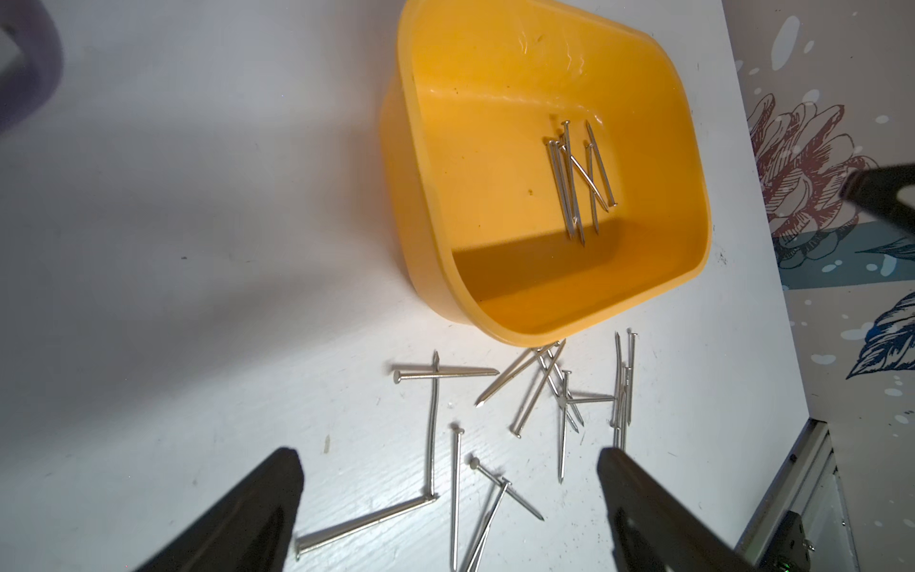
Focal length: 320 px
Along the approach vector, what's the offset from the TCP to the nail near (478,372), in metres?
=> 0.092 m.
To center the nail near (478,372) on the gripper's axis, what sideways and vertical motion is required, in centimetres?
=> Right by 1.6 cm, down by 5.1 cm.
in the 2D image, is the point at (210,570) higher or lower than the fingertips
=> Lower.
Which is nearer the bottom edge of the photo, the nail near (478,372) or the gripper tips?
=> The gripper tips.
